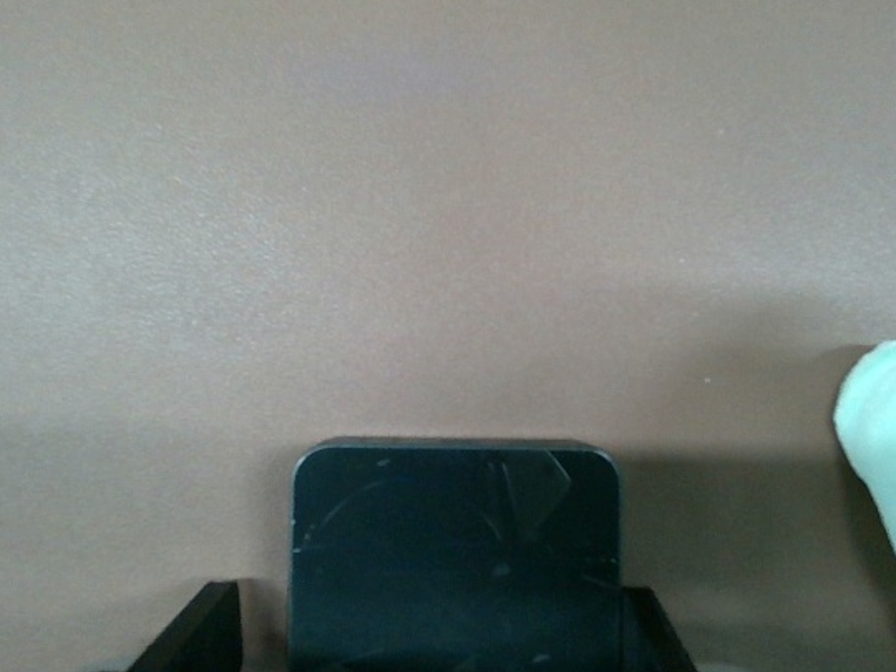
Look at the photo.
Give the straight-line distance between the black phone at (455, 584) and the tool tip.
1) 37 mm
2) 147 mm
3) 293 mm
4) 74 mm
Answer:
1) 37 mm
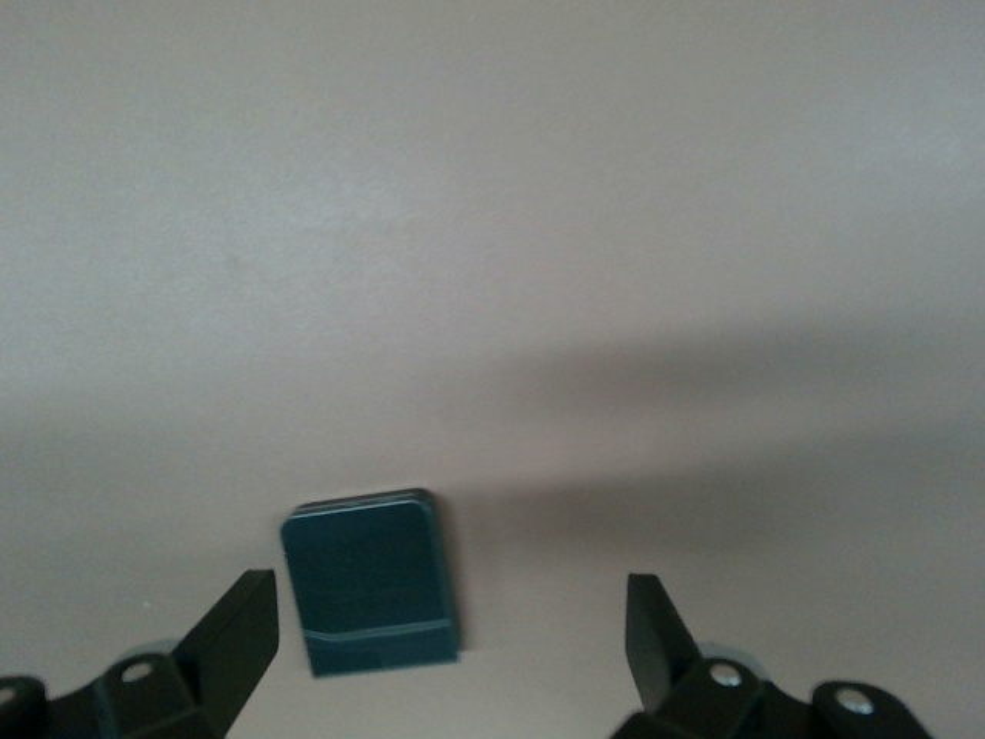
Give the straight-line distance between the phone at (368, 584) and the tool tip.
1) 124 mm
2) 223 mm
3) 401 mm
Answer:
1) 124 mm
